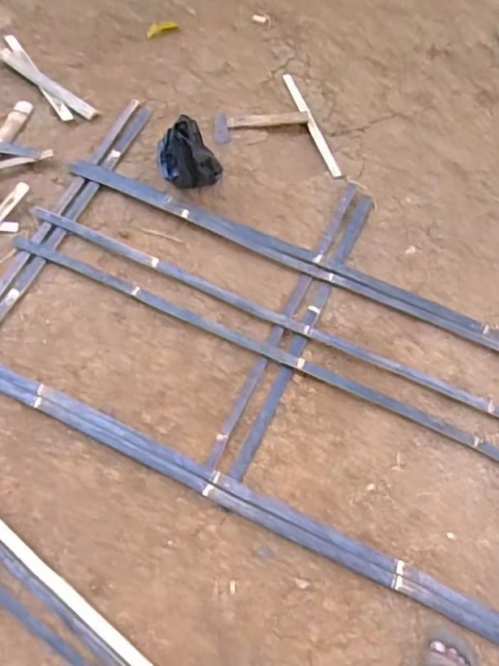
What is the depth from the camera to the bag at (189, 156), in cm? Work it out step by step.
Edges: (177, 118), (215, 184)
True size parallel to the image plane ≈ 19.7 cm
Apparent size = √((215 - 177)² + (184 - 118)²) = 76 px
Focal length ≈ 570 px
Depth = focal length × true size / apparent size = 570 × 19.7 / 76 = 147.8 cm
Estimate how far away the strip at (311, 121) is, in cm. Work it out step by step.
Edges: (285, 73), (339, 178)
True size parallel to the image plane ≈ 34.3 cm
Apparent size = √((339 - 285)² + (178 - 73)²) = 118 px
Depth = focal length × true size / apparent size = 570 × 34.3 / 118 = 165.7 cm
